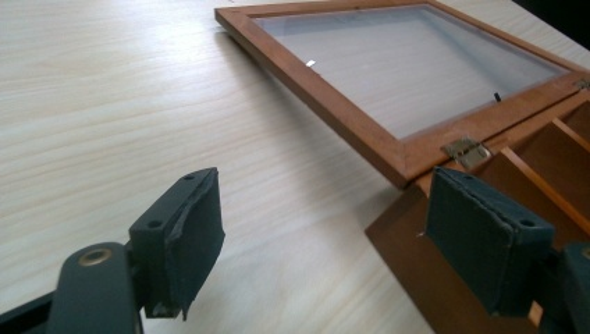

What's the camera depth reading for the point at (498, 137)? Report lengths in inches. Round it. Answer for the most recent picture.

6 inches.

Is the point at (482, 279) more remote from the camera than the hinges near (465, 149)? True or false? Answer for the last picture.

False.

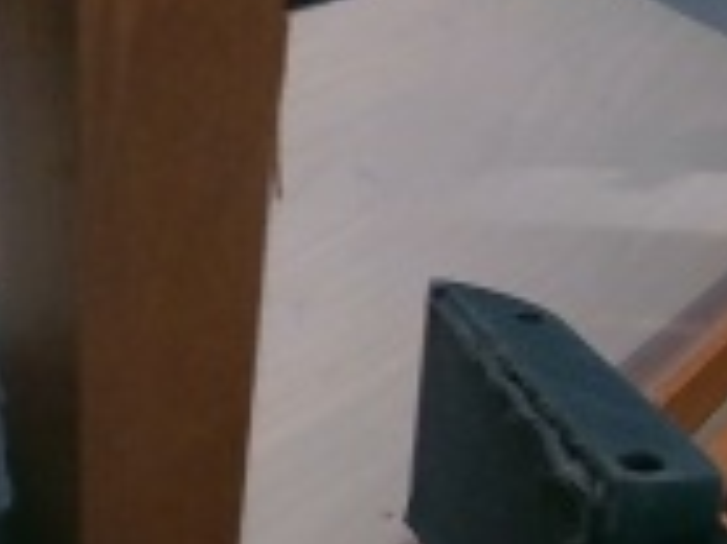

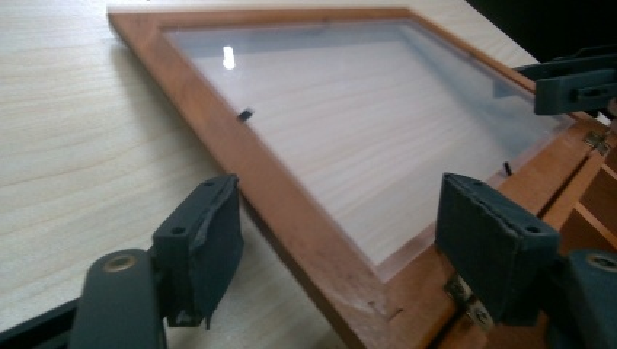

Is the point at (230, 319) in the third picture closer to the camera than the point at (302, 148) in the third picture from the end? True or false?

True.

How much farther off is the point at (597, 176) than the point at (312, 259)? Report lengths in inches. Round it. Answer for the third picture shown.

4 inches.

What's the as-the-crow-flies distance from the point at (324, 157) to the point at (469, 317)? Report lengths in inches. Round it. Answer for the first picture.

4 inches.

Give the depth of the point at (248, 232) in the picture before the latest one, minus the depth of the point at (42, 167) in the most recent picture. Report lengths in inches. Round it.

-2 inches.

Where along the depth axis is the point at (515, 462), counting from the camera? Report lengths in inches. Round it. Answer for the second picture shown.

3 inches.

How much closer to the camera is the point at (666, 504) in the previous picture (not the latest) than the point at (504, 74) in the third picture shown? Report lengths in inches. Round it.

9 inches.

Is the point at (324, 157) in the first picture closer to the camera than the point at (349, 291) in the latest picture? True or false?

False.

